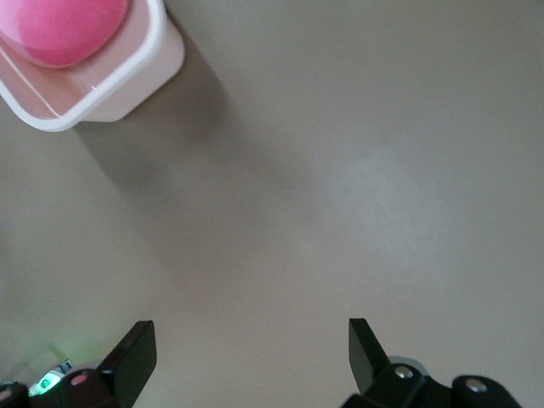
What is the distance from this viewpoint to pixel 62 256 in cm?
59.1

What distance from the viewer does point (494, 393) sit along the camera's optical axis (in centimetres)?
9.1

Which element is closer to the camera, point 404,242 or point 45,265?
point 404,242

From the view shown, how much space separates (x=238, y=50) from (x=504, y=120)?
400 mm

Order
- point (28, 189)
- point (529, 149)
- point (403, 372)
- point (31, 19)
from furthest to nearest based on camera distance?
point (28, 189) > point (529, 149) > point (31, 19) > point (403, 372)

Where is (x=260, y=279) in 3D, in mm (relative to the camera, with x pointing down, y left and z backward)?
(123, 23, -548)

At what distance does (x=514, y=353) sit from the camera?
0.507 metres

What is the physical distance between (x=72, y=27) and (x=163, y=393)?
2.018ft

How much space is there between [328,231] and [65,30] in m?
0.460

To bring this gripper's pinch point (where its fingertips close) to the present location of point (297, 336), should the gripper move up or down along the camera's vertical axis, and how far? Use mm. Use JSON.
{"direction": "down", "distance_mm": 161}

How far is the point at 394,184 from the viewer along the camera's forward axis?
497 mm

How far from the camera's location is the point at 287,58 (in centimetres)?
49.2

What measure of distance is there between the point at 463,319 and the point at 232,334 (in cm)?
37.7

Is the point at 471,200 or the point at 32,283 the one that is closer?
the point at 471,200

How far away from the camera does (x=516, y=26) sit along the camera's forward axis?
17.49 inches

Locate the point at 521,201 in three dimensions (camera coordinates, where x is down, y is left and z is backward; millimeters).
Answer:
(-6, -361, -475)

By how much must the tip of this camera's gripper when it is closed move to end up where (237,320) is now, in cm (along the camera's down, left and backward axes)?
(13.9, 5.2, -40.1)

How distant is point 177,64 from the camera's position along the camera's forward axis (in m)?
0.483

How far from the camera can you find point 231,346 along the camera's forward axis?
0.573 meters

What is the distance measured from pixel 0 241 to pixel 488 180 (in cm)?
83.8

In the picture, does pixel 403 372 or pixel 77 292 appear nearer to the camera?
pixel 403 372

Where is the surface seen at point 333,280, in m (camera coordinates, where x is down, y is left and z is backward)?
(0.122, -0.096, -0.531)

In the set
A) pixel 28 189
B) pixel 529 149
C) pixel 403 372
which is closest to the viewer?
pixel 403 372

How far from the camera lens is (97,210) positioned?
1.866 feet

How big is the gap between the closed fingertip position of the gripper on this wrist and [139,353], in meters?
0.054

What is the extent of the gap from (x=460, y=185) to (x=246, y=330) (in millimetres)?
412

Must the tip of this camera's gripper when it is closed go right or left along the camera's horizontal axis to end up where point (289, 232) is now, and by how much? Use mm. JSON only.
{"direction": "right", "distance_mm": 35}
